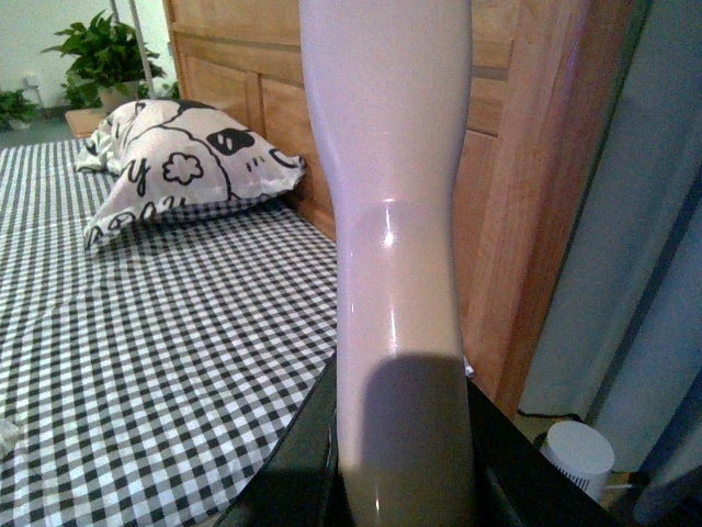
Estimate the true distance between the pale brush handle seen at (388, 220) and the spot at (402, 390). 3.1 cm
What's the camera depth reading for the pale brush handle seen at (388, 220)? 8.1 cm
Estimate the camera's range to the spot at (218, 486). 37.3 cm
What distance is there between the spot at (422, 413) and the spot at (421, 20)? 7.9 cm
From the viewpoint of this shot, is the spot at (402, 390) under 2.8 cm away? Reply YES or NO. NO
